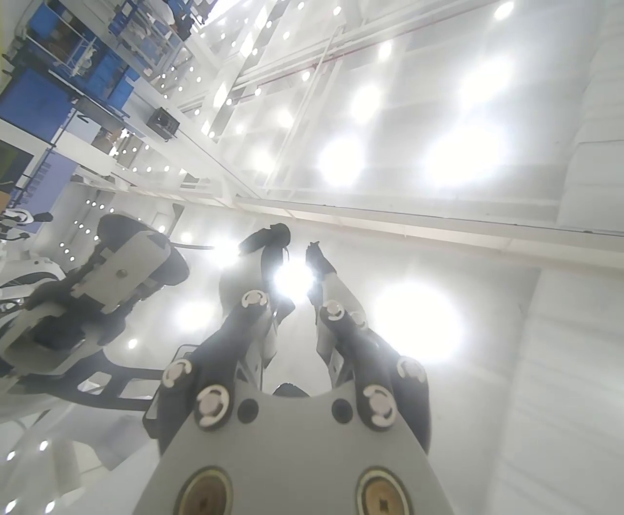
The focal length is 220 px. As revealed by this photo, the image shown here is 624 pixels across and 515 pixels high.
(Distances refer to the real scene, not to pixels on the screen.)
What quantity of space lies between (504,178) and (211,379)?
3074mm

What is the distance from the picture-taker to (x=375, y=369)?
0.240 feet

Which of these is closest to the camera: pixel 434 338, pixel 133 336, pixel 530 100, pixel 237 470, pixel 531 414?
pixel 237 470

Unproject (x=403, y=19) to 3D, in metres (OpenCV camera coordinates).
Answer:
(1.852, -4.221, 3.877)

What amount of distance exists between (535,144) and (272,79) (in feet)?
17.73

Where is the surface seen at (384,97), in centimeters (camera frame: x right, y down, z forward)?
(135.8, -255.4, 350.2)

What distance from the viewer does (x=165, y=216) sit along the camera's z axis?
223.96 inches

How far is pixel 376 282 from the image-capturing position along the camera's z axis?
260.2cm

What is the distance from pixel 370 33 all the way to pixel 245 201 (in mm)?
4187

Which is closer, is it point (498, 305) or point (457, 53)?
point (498, 305)

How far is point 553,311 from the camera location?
1.58 metres

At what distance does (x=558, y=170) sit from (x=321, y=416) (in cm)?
318.9

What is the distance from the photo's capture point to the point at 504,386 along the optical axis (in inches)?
66.42

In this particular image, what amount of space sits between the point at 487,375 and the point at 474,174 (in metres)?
1.91

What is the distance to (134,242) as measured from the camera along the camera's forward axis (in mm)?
161

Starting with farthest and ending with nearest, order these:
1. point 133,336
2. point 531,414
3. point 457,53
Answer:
point 133,336 > point 457,53 > point 531,414

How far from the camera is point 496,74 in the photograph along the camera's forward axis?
254.3 centimetres

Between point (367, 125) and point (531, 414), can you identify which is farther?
point (367, 125)

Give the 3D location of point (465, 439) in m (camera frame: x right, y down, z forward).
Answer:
(1.306, 1.443, 1.712)

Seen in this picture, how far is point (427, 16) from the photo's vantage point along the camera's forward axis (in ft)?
12.02

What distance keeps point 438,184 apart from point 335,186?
1.27 metres

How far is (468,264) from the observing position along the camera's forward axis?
7.228 feet

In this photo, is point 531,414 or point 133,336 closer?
point 531,414
